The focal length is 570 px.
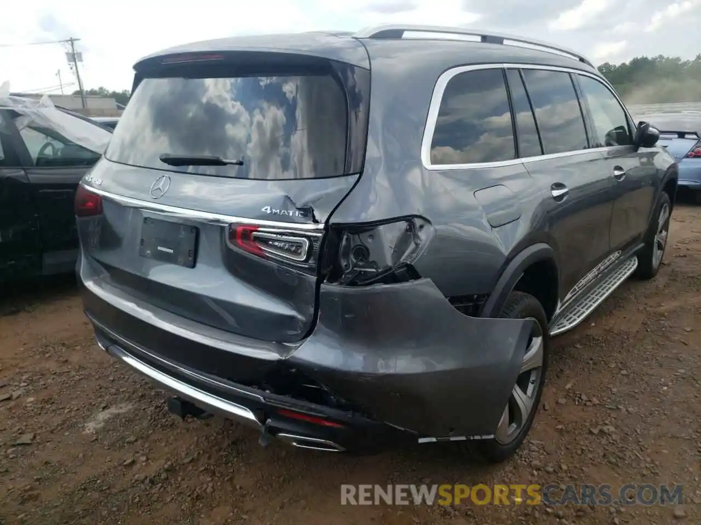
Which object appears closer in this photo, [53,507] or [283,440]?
[283,440]

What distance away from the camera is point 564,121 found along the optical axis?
3.16m

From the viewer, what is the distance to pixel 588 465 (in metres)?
2.63

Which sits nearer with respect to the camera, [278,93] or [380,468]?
[278,93]

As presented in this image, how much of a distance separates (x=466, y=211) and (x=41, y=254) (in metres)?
3.66

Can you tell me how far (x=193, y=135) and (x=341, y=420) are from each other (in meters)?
1.25

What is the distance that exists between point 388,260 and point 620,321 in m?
3.04

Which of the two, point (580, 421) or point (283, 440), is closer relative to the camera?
point (283, 440)

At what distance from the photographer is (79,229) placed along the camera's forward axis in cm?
275

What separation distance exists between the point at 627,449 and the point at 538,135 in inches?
62.9

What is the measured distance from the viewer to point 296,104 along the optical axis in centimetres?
203

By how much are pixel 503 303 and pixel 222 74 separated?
1434 millimetres

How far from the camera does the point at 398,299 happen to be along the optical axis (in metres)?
1.83

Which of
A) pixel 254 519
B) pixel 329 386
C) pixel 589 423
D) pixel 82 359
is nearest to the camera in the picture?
pixel 329 386

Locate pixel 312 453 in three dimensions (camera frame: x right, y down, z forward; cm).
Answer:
(-18, 92, 274)

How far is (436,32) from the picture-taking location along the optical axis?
249 cm

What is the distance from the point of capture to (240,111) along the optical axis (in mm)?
2135

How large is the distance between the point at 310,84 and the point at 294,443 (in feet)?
4.22

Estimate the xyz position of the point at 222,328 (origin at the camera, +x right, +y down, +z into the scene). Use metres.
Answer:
(-0.47, 0.24, 2.07)

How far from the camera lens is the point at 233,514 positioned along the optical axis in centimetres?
236

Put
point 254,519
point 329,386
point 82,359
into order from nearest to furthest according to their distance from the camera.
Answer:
point 329,386, point 254,519, point 82,359

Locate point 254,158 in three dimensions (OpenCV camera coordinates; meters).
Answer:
(-0.35, -0.38, 2.04)

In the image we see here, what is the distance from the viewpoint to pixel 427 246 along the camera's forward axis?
6.30 feet
